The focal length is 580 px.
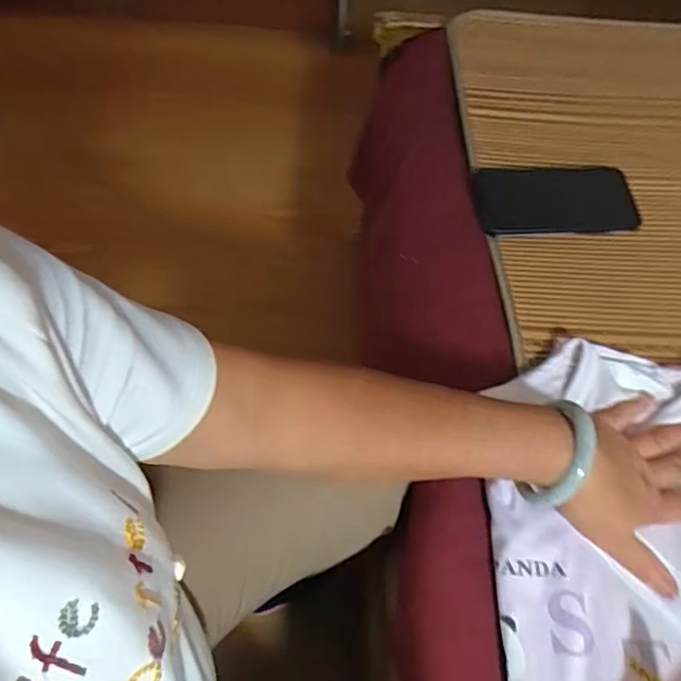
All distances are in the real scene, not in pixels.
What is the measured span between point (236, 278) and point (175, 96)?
476mm

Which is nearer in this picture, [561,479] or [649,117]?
[561,479]

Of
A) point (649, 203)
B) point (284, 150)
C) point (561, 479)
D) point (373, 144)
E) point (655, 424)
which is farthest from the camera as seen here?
point (284, 150)

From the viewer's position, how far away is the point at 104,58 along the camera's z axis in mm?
1390

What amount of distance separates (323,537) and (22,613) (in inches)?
10.80

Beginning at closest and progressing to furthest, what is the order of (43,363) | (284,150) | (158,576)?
(43,363) < (158,576) < (284,150)

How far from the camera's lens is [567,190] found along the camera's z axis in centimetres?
57.5

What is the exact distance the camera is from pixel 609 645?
1.272 ft

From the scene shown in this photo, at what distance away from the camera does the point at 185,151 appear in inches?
51.33

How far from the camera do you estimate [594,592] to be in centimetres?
40.4

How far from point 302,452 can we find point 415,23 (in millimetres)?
653

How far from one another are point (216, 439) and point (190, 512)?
0.129 meters

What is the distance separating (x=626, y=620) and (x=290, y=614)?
19.43 inches

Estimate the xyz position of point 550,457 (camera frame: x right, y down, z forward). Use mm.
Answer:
(135, 75, 374)

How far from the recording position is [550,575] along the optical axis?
0.405 metres

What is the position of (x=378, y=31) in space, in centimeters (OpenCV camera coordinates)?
(5.2, -41.9, 79.2)

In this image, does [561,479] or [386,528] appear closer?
[561,479]

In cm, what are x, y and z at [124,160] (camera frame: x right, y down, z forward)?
(-48.6, -40.5, 131.5)

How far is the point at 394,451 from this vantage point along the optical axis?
386 millimetres

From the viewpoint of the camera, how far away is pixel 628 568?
1.336 feet

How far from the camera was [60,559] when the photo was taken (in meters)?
0.240

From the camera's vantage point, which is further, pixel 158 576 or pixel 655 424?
pixel 655 424

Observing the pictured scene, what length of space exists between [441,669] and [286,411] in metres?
0.214
